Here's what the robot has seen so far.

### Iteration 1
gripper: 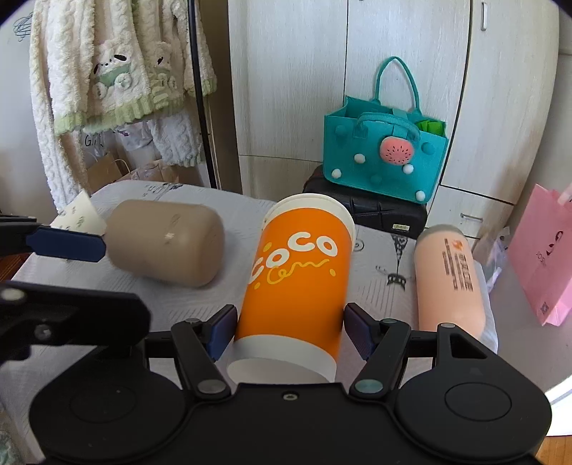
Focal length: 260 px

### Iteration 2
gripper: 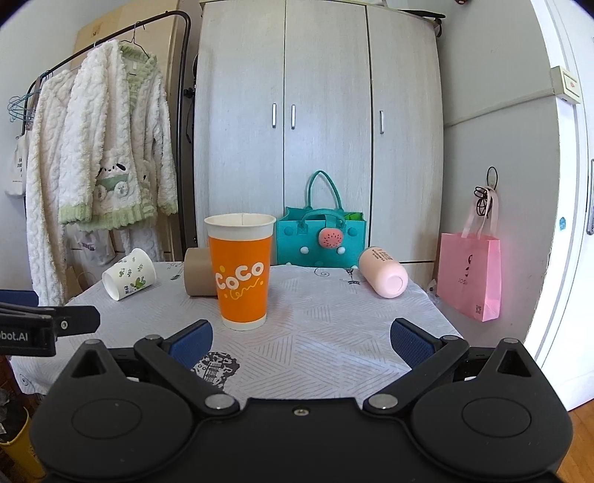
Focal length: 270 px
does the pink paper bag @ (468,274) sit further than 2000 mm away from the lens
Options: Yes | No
No
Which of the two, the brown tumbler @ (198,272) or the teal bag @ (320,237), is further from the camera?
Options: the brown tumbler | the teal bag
the teal bag
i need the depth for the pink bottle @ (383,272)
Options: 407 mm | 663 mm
407 mm
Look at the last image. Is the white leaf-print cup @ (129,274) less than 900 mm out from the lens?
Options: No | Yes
Yes
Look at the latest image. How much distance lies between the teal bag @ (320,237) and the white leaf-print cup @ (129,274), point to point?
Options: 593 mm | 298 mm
593 mm
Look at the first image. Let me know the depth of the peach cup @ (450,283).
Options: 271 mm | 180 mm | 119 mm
180 mm
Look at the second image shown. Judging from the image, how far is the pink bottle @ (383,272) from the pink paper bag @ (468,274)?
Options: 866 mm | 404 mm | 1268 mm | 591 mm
591 mm
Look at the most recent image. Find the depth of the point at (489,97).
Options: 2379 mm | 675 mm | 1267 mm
675 mm
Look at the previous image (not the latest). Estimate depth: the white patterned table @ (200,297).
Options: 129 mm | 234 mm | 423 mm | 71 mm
234 mm
